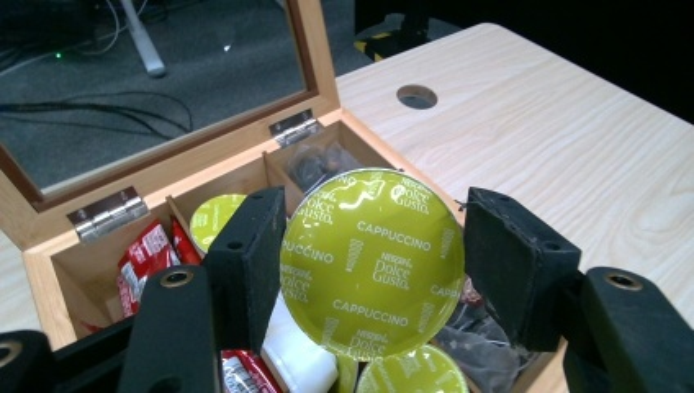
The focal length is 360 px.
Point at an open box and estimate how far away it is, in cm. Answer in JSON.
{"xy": [48, 287], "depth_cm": 18.7}
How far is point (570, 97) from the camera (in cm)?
45.2
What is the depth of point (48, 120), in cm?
130.2
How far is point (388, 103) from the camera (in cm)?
42.2
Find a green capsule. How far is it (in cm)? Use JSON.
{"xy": [372, 261], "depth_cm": 8.5}
